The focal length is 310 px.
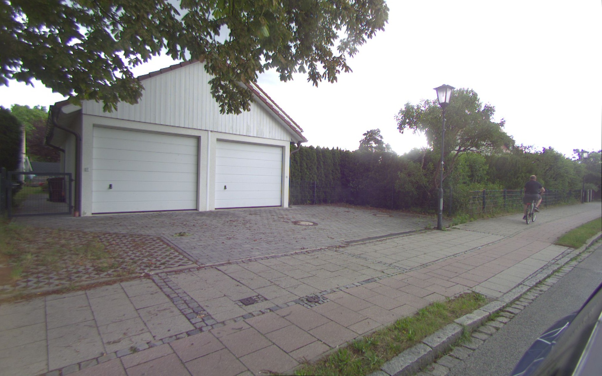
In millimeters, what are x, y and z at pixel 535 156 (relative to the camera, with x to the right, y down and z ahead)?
(15201, -1697, 19783)

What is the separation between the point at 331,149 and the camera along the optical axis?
16.1m

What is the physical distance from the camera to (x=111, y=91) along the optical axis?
4739 millimetres

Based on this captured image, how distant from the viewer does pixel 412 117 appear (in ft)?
43.0

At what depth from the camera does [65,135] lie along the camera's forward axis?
12.4 m

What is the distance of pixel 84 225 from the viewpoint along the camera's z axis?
6.79 meters

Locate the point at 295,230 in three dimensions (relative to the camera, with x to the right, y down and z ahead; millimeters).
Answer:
(-41, 1096, 7763)

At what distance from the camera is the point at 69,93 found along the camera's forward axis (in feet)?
14.8

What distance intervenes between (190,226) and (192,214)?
5.68 ft

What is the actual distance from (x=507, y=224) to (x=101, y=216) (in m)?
12.2

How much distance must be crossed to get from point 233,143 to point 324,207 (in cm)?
433

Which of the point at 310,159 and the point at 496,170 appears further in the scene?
the point at 496,170

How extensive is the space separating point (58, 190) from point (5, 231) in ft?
25.5

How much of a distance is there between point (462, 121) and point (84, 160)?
11.4 meters

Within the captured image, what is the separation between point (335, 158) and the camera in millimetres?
15963

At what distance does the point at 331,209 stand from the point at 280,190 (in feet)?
7.13

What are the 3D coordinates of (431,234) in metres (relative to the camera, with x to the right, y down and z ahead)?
(3.63, 1.30, 8.41)

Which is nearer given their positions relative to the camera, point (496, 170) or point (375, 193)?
point (375, 193)

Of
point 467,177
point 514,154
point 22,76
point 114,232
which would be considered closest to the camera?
point 22,76

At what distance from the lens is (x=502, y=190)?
46.1 feet

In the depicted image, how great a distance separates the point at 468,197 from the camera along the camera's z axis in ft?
39.9

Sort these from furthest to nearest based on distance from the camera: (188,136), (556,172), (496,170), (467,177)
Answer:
(556,172) → (496,170) → (467,177) → (188,136)

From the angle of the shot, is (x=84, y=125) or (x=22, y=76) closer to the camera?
(x=22, y=76)
